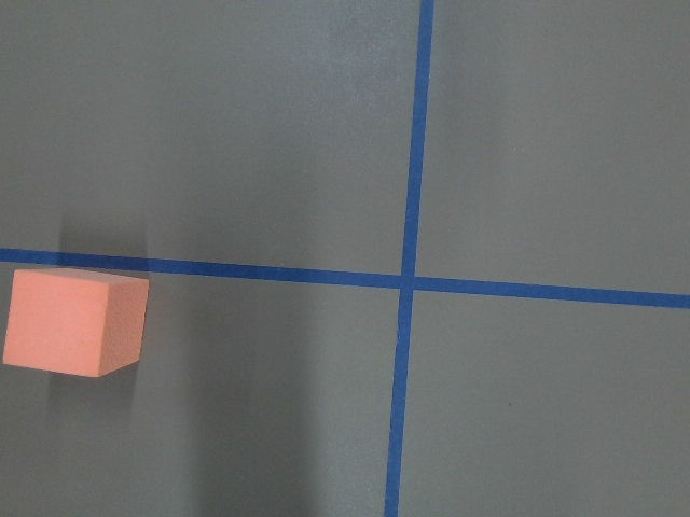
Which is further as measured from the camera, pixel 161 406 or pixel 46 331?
pixel 161 406

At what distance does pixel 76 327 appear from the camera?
312 millimetres

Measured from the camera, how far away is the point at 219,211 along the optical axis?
0.372 m

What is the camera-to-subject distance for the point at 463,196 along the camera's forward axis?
0.369 meters

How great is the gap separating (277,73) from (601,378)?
0.330 meters

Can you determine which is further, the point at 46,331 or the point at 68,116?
the point at 68,116

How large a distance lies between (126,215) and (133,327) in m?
0.085

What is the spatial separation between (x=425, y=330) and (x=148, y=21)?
1.023 ft

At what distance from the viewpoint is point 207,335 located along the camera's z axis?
371 millimetres

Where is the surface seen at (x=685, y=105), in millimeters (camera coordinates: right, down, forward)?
(252, -112, 366)

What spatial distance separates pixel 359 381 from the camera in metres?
0.368

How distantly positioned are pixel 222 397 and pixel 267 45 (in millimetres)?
266

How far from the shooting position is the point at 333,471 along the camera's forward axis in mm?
368

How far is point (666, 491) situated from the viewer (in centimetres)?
36.4

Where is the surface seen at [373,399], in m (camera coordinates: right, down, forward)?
(0.021, 0.106, 0.368)

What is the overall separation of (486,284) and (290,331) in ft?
0.490

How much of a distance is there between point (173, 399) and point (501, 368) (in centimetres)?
24.5

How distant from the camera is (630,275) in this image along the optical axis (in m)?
0.366

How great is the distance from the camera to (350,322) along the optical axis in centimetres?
36.9

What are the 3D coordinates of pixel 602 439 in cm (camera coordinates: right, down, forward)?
(18.9, 13.5, 36.5)

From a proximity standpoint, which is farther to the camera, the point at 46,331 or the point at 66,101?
the point at 66,101
